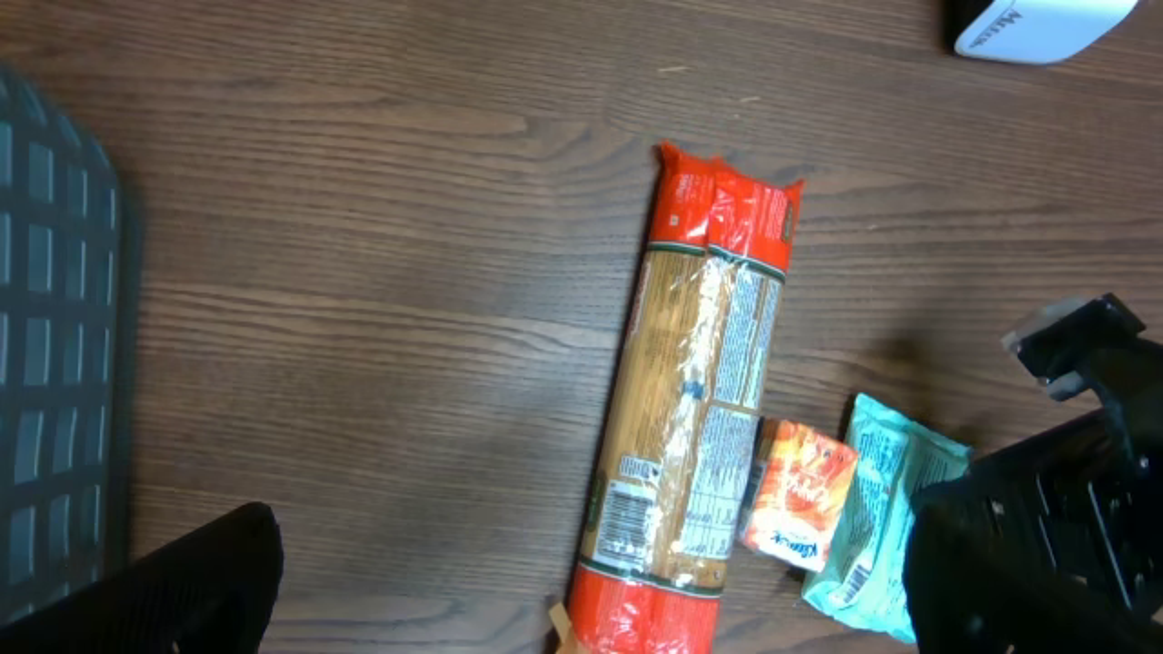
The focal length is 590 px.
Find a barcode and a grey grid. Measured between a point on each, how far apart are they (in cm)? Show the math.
Barcode: at (624, 529), depth ≈ 31.6 cm
Grey grid: at (59, 180), depth ≈ 25.1 cm
Difference in the image plane ≈ 30.1 cm
Depth difference = 31.6 - 25.1 = 6.5 cm
Total distance = sqrt(difference in the image plane^2 + depth difference^2) = sqrt(30.1^2 + 6.5^2) = 30.8 cm
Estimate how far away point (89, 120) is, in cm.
32.8
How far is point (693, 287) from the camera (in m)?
0.325
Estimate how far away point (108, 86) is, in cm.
33.1
